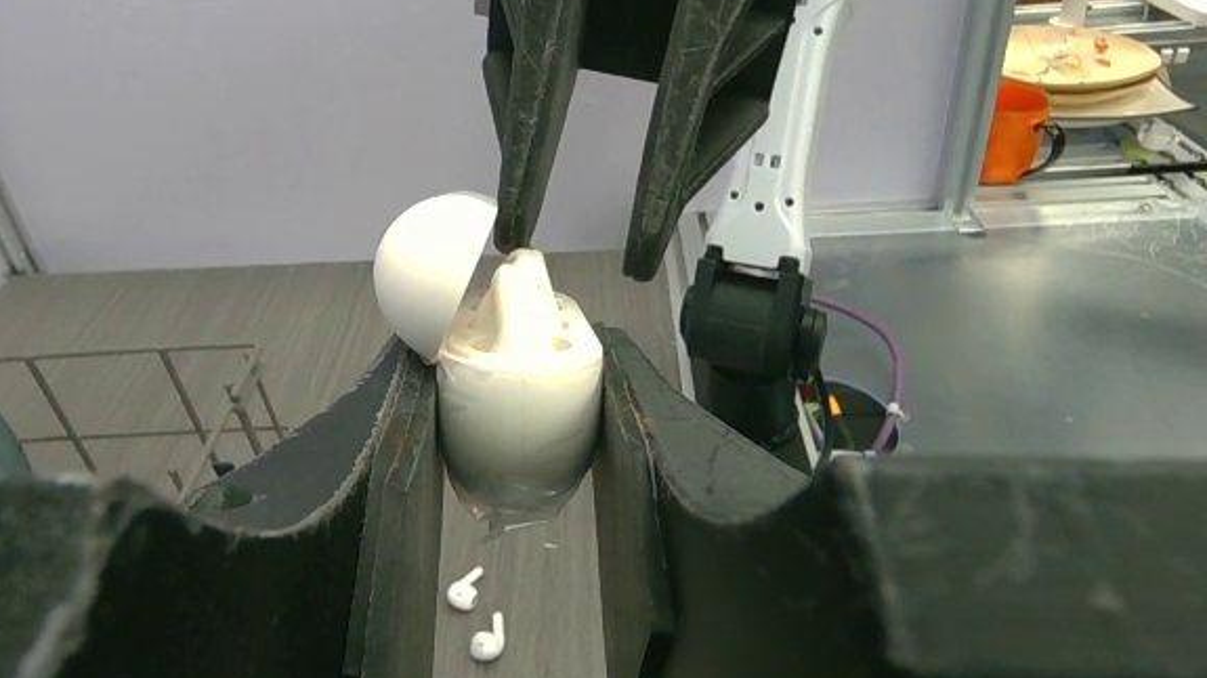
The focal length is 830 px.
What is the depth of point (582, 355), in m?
0.124
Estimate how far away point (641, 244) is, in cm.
14.9
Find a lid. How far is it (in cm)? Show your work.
Pixel: (431, 250)
Opposite edges: (394, 333), (454, 194)
Span in pixels = sqrt((454 - 394)**2 + (333 - 194)**2) = 151 px
Actual span ~ 2.4 cm
Depth = focal length * actual span / span in pixels = 830 * 2.4 / 151 = 13.2 cm
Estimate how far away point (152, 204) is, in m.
0.887
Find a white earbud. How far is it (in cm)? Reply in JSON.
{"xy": [485, 645], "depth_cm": 46.7}
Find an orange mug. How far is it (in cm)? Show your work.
Pixel: (1023, 110)
Opposite edges: (1019, 179), (1038, 87)
Span in pixels = sqrt((1038 - 1019)**2 + (179 - 87)**2) = 94 px
Actual span ~ 9.5 cm
Depth = focal length * actual span / span in pixels = 830 * 9.5 / 94 = 83.9 cm
